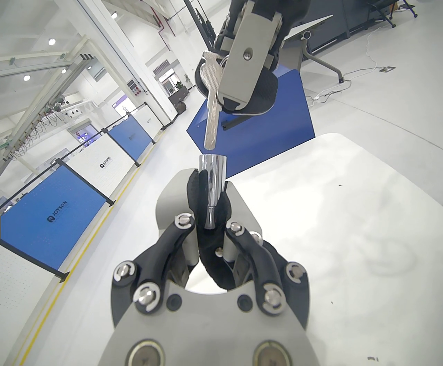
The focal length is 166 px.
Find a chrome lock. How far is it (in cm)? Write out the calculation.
Pixel: (213, 172)
Edges: (209, 229), (213, 154)
Size in pixels = sqrt((213 - 209)**2 + (229 - 154)**2) = 75 px
True size ~ 5.0 cm
Distance = focal length * true size / size in pixels = 166 * 5.0 / 75 = 11.1 cm
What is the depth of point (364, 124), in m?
1.264
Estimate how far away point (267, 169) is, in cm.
54.8
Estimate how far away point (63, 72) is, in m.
4.536
